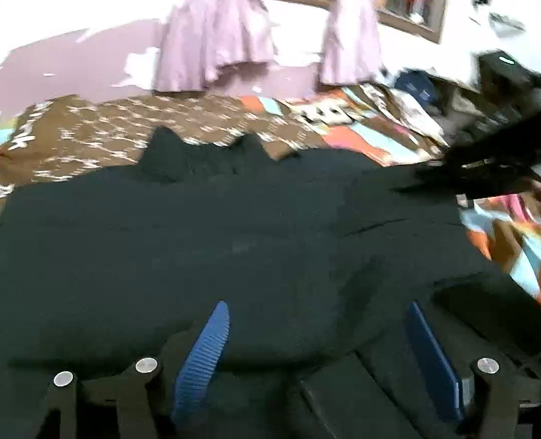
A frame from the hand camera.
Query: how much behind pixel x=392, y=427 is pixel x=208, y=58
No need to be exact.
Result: Depth difference is 88 cm.
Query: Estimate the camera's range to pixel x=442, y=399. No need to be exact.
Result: 6 cm from the camera.
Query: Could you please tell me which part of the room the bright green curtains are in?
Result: The curtains are pink, not green.
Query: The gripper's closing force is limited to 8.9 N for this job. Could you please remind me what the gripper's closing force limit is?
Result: The closing force is limited to 8.9 N.
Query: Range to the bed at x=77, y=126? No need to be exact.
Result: That's 68 cm.
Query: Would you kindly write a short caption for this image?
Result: A robot's view of dark fabric laid across a colourful patterned bedspread.
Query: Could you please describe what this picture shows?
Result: A black piece of clothing or fabric is spread out over a patterned bedspread, with gripper fingers in the foreground, another dark gripper at the right, and pink curtains in the background.
